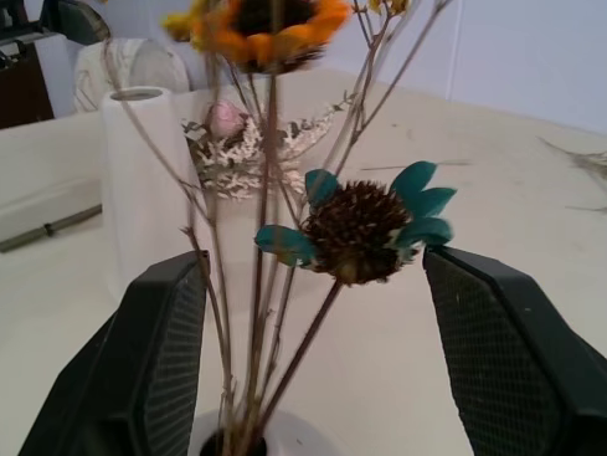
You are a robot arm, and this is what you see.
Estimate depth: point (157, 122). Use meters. 0.28m.
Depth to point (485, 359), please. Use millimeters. 77mm.
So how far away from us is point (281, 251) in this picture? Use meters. 0.13m.
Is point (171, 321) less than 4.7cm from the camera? No.
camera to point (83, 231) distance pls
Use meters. 0.43m.
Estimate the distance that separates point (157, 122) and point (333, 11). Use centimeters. 18cm.
